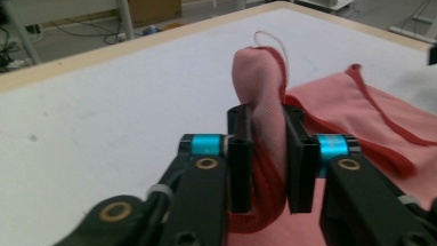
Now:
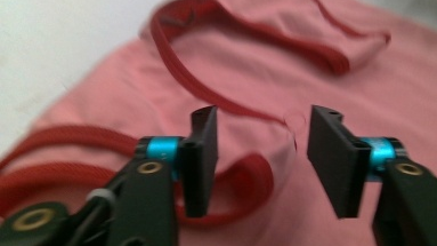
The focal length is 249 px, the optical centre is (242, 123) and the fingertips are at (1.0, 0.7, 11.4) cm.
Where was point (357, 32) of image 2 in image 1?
[417, 138]
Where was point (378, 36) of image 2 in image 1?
out of view
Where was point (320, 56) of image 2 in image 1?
[385, 158]
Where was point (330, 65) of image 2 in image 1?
[395, 167]
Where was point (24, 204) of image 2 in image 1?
out of view
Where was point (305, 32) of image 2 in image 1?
[369, 135]
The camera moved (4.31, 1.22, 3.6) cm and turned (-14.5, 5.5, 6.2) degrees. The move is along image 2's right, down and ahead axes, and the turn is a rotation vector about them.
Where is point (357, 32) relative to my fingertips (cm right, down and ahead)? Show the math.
Same point in image 1: (417, 138)
Lens distortion: small
Corrected for the turn = (417, 138) rotated by (14.5, -5.5, -6.2) degrees = (385, 58)
Disparity in x = 385 − 357 = 28 px
Pixels from centre = 385 − 242 = 143 px
Depth = (focal length × move right − pixels from centre × move ahead) / disparity = (249 × 4.31 − 143 × 3.6) / 28 = (1073.19 − 514.8) / 28 = 558.39 / 28 = 19.9 cm
Right of the camera ≈ 9.3 cm
Down from the camera ≈ -7.3 cm
Offset = (right, down, depth) − fingertips = (9.3, -7.3, 19.9) − (1.0, 0.7, 11.4) = (8.3, -8.0, 8.5) cm
Is that point where the fingertips would close? no
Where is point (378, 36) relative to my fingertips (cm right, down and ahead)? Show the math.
Same point in image 1: out of view, so can't triangulate
Depth ≈ 19.0 cm
Right of the camera ≈ 10.5 cm
Down from the camera ≈ -6.8 cm
Offset = (right, down, depth) − fingertips = (10.5, -6.8, 19.0) − (1.0, 0.7, 11.4) = (9.5, -7.5, 7.6) cm
Is that point where the fingertips would close? no
